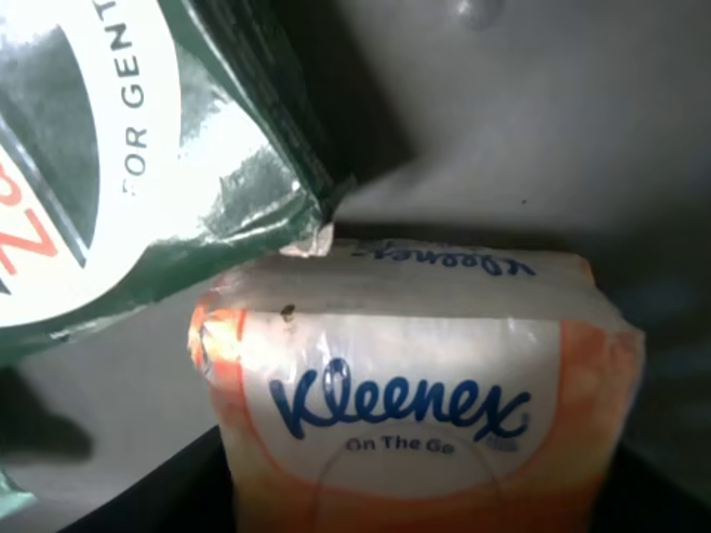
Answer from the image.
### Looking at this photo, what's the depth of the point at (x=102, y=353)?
91 mm.

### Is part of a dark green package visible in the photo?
Yes, it is.

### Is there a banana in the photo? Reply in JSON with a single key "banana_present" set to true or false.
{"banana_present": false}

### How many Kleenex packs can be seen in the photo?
There is one Kleenex pack in the photo.

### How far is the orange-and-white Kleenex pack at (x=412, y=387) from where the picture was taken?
56 mm.

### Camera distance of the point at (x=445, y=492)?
60 mm.

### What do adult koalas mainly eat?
Adult koalas mainly eat eucalyptus leaves.

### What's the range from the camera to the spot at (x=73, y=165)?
51 mm.

